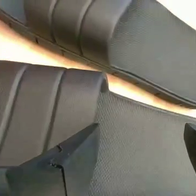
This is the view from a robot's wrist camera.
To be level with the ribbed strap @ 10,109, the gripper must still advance 4 centimetres.
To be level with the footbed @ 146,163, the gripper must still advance 5 centimetres.
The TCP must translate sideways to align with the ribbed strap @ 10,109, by 10 centimetres left.
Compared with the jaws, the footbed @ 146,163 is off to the right.
